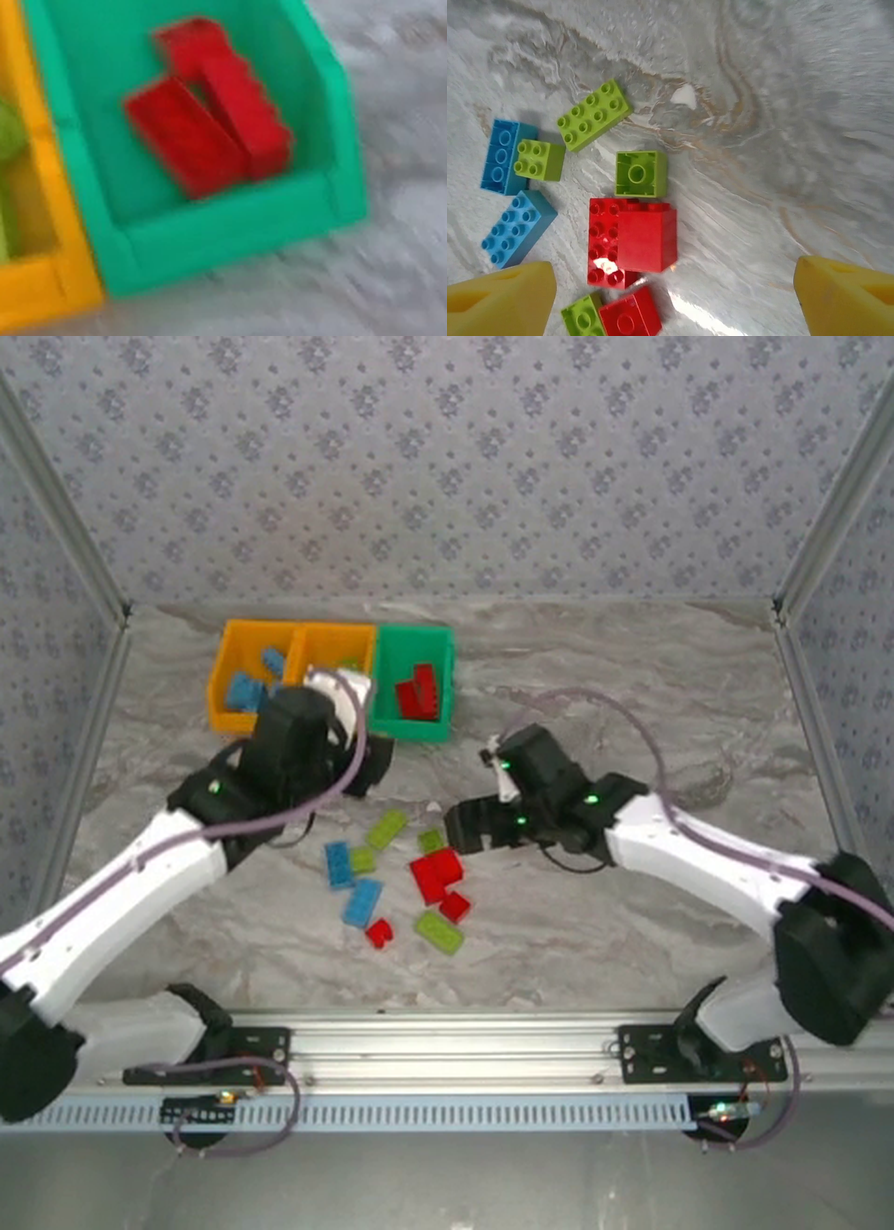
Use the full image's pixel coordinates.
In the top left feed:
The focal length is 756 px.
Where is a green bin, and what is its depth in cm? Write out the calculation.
Position in the image: (227, 244)
Endpoints: (54, 119), (330, 43)
Span in pixels = sqrt((330 - 54)^2 + (119 - 43)^2) = 286 px
True span: about 12.1 cm
Distance = focal length * true span / span in pixels = 756 * 12.1 / 286 = 32.0 cm
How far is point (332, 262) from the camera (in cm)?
36.4
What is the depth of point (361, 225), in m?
0.37
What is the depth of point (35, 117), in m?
0.31
